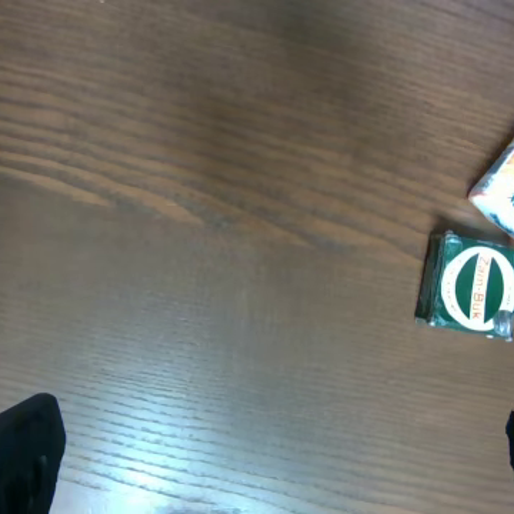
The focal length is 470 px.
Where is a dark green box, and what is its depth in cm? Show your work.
Pixel: (470, 294)
Edge pixels: (463, 330), (481, 242)
Size in pixels = sqrt((481 - 463)**2 + (330 - 242)**2) = 90 px
Real size ~ 6.1 cm
Distance from the camera = focal length * real size / size in pixels = 470 * 6.1 / 90 = 31.9 cm
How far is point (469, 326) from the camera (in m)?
0.308
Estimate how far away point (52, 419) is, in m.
0.092
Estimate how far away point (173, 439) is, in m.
0.304
